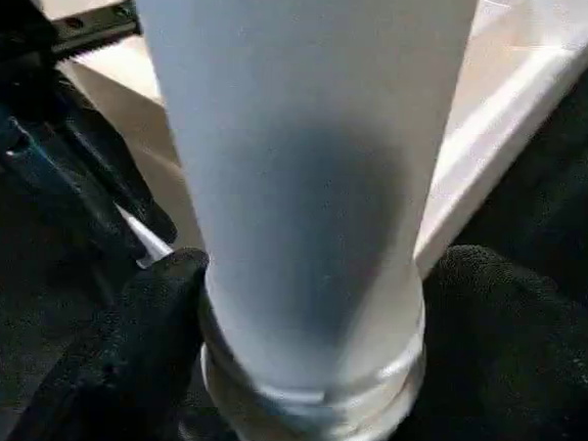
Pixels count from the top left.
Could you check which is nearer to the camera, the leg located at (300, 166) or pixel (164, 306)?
leg located at (300, 166)

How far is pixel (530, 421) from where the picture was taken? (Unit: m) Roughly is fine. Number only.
0.06

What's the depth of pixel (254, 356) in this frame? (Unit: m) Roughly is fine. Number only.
0.08

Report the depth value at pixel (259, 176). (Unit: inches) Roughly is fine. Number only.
2

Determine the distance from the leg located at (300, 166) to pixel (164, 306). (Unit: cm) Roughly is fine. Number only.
4

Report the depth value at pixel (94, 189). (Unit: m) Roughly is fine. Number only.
0.14

